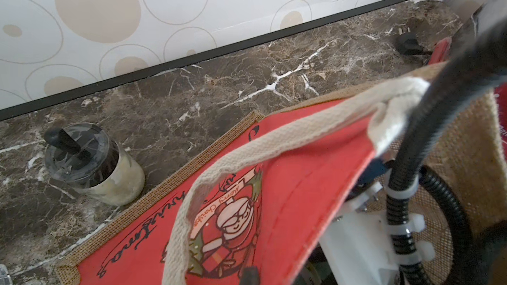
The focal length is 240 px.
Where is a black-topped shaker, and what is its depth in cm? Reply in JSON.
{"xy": [93, 165], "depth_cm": 24.3}
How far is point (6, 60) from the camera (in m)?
0.345
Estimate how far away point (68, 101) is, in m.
0.392
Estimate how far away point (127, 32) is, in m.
0.393
